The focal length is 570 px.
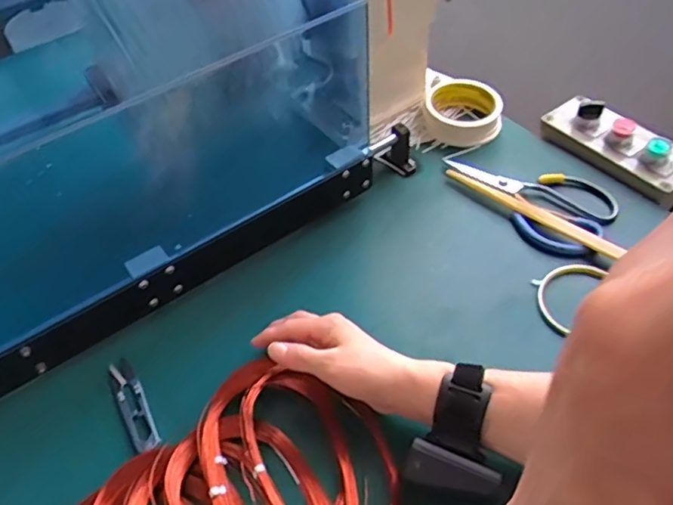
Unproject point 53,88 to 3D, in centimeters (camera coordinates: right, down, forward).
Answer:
(-36.3, -21.0, 73.2)

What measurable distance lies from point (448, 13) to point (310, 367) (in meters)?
0.77

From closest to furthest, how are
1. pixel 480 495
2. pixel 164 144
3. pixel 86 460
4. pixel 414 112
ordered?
pixel 480 495 → pixel 86 460 → pixel 164 144 → pixel 414 112

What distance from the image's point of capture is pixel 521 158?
0.72 m

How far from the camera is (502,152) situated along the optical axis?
72.3 centimetres

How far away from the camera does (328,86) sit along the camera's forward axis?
74.4cm

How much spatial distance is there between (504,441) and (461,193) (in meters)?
0.33

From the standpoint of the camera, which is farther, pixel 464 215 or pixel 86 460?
pixel 464 215

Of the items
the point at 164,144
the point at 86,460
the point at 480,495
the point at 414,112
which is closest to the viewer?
the point at 480,495

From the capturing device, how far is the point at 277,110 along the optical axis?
0.72 m

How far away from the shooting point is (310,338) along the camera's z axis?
46.5 cm

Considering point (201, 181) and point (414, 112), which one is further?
point (414, 112)

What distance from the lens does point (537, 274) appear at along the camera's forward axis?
592 millimetres

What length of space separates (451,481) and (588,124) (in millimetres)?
505

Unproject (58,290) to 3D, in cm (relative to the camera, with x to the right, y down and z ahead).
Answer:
(-36.2, 5.0, 74.5)

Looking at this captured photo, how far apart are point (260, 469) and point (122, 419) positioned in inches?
5.78

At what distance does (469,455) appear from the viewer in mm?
421

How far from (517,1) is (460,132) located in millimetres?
202

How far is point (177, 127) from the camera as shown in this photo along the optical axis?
0.62 metres

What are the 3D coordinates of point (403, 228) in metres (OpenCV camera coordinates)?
(0.079, -0.028, 0.668)

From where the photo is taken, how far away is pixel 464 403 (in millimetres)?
417

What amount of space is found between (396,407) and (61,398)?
0.31m

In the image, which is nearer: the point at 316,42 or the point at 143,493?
the point at 143,493
